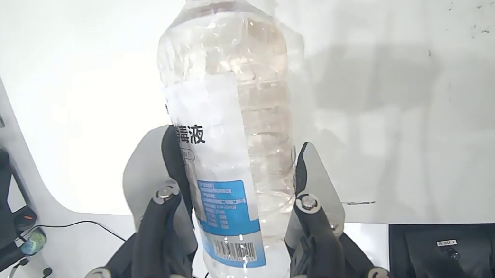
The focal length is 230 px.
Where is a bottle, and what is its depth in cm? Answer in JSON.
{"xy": [222, 54], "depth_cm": 8.8}
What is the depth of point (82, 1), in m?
0.191
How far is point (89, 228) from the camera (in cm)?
126.4
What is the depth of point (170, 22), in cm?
17.2
